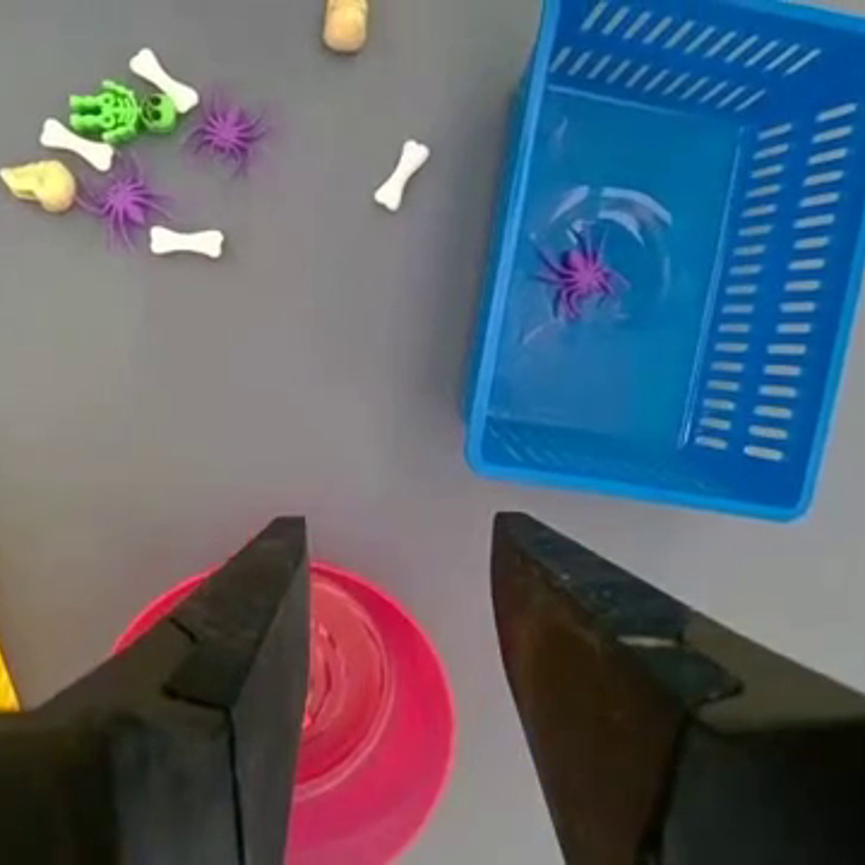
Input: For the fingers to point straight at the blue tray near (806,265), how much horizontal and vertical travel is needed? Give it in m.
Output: Go 0.147 metres right and 0.016 metres up.
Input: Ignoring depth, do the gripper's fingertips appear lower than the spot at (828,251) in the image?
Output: Yes.
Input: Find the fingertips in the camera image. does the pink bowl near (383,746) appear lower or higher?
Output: The pink bowl near (383,746) is lower in the camera image.
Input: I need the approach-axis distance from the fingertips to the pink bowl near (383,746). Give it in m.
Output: 0.134 metres ahead.
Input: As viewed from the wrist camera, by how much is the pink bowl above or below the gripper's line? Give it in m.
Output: That's 0.156 metres down, gripper frame.
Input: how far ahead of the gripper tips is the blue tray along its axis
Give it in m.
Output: 0.161 metres in the pointing direction.
